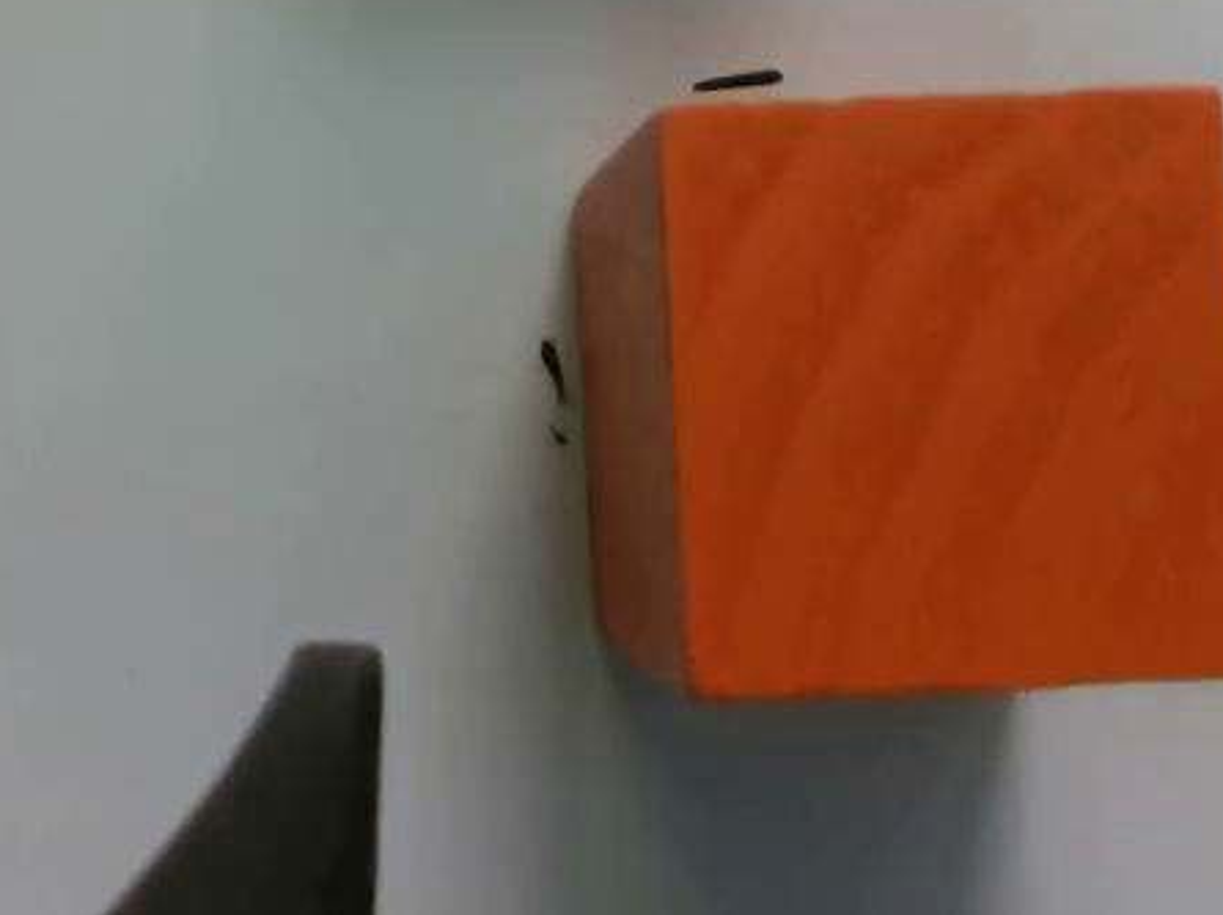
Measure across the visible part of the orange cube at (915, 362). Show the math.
Real span ≈ 4.7 cm
Opposite edges: (900, 99), (935, 689)
Apparent span = √((935 - 900)² + (689 - 99)²) = 591 px
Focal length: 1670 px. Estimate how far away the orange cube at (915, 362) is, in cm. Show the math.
Distance from the camera = focal length × real span / apparent span = 1670 × 4.7 / 591 = 13.3 cm
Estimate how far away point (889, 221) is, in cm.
13.5
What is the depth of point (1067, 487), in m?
0.134
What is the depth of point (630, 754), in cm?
18.4
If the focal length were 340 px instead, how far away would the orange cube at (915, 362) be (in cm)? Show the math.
Distance from the camera = focal length × real span / apparent span = 340 × 4.7 / 591 = 2.7 cm
